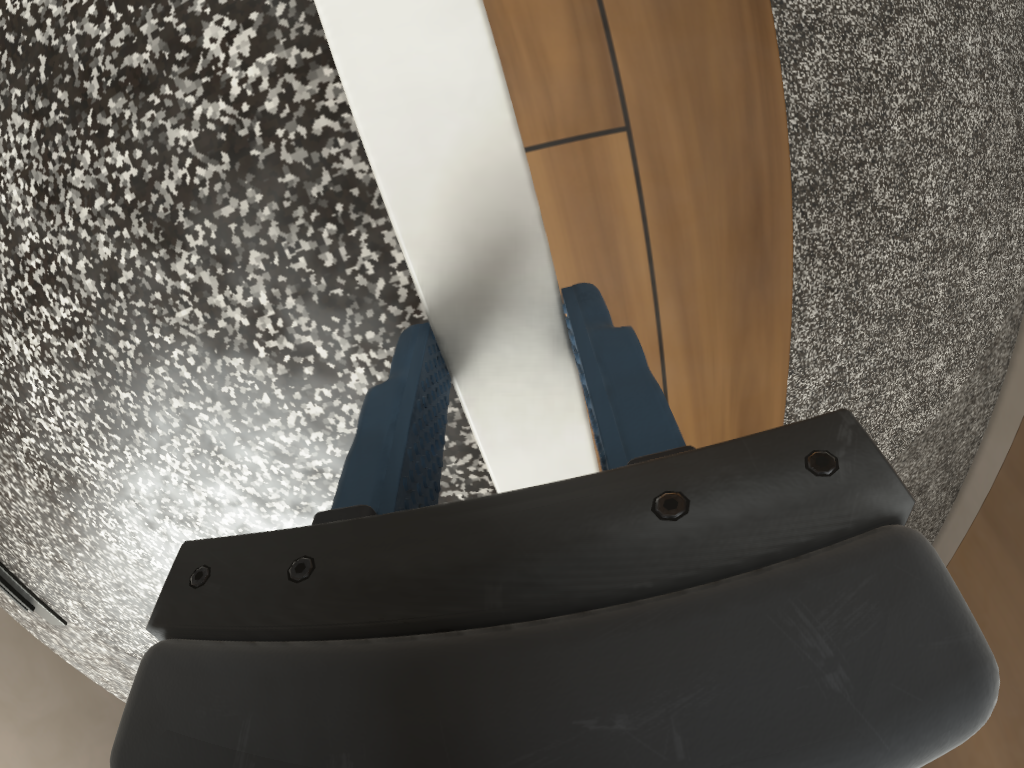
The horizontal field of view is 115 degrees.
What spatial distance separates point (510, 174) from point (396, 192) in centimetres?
2.9

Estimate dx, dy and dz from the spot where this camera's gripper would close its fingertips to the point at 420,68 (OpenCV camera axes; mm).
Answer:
(-19, -58, -50)

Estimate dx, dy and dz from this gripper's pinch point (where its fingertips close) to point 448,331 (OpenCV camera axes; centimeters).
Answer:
(-1.5, 0.1, -0.8)

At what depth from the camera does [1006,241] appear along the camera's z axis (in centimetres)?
98.8

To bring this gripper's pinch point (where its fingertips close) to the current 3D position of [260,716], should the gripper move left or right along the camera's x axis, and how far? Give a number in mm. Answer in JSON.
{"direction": "left", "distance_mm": 27}

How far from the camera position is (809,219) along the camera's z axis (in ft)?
3.25

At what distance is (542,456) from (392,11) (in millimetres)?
140

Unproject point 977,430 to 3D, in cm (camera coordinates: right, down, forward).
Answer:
(184.7, 18.4, 142.8)

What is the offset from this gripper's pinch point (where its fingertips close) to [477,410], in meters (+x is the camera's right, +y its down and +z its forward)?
(-0.008, 0.024, 0.008)

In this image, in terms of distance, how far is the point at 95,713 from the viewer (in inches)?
66.06

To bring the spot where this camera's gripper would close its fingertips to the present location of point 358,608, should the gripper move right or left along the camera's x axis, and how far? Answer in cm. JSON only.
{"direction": "left", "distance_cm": 1.7}

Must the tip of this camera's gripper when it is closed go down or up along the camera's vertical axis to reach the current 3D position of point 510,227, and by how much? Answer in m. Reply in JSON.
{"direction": "up", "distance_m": 0.025}

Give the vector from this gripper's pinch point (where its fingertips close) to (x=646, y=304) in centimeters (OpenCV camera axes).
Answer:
(7.0, -2.4, 9.5)

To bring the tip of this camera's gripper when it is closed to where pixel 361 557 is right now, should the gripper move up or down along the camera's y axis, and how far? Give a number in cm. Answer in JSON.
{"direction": "down", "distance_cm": 3.9}

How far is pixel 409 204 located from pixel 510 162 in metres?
0.03

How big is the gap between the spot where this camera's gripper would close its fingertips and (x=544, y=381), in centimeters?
1.9

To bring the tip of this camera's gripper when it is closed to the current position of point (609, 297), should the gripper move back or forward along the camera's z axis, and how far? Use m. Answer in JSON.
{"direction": "forward", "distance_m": 0.093}

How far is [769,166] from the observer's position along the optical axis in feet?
0.68

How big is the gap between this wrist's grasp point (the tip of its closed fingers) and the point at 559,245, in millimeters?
94

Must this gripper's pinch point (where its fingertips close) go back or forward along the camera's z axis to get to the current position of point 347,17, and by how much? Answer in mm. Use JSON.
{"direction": "back", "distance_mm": 58}
